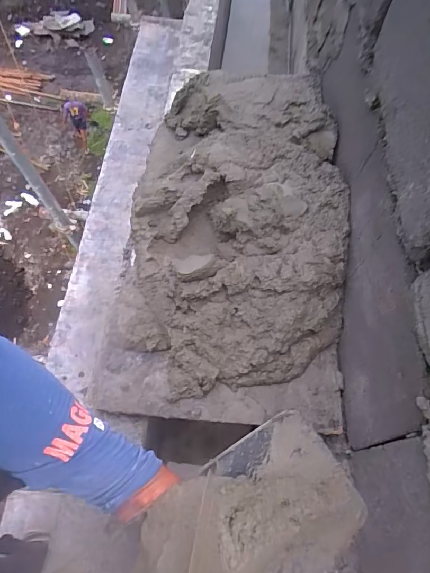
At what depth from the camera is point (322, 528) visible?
0.388 m

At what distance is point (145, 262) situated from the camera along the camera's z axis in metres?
0.631

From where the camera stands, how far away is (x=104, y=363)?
590 millimetres

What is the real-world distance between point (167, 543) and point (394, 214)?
1.422 ft

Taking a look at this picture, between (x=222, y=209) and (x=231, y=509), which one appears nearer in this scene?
(x=231, y=509)

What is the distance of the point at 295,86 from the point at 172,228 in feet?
1.184

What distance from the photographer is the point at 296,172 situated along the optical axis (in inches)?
25.72

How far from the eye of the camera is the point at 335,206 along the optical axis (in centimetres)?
62.6

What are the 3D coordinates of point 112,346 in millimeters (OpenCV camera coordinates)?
(-153, 90, 601)

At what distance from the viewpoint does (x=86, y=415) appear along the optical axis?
1.300 ft

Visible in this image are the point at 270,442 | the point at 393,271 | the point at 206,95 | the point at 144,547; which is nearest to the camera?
the point at 144,547

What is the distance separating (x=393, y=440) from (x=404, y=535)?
0.090m

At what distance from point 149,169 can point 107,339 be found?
14.35 inches

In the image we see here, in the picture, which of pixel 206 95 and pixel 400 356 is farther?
pixel 206 95

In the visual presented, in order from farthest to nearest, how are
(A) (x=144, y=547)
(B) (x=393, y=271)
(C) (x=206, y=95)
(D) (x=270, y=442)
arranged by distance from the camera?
(C) (x=206, y=95) > (B) (x=393, y=271) > (D) (x=270, y=442) > (A) (x=144, y=547)

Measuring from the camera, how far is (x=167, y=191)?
670mm

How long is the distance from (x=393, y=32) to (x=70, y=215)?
1.436 m

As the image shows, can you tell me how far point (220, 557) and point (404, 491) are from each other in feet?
0.674

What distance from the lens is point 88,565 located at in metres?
0.371

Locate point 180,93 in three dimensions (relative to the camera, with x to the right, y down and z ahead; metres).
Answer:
(-0.069, -0.388, 0.810)

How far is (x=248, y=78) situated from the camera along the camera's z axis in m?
0.782

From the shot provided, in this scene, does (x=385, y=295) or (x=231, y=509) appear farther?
(x=385, y=295)

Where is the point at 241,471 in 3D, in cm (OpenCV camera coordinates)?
(2.6, 18.5, 40.2)
